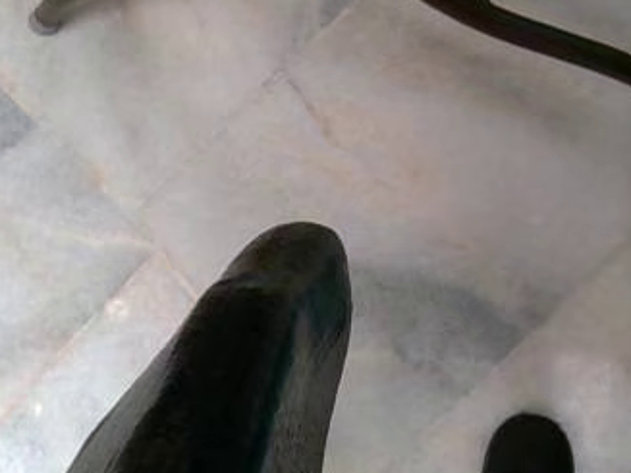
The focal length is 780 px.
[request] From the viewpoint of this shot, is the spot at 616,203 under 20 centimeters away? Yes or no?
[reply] No
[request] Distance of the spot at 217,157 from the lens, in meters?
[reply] 0.710
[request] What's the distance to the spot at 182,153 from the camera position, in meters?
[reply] 0.720
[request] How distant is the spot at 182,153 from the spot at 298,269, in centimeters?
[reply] 65.3
